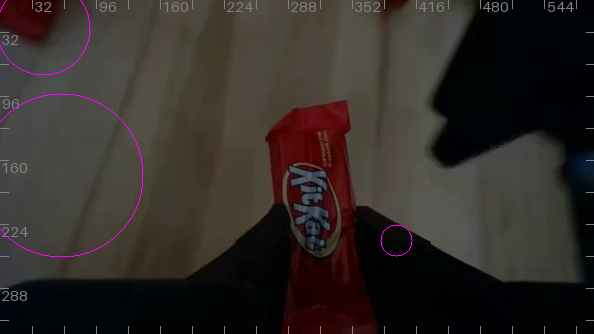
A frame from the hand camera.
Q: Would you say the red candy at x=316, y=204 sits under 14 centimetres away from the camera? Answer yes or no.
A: yes
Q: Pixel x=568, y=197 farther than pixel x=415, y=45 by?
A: 9.1 centimetres
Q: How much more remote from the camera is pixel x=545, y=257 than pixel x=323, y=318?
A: 20.5 centimetres
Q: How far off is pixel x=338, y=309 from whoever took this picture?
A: 9.1 centimetres
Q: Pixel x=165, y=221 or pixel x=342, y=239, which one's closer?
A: pixel x=342, y=239
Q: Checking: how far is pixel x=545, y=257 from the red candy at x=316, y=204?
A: 31.8 centimetres
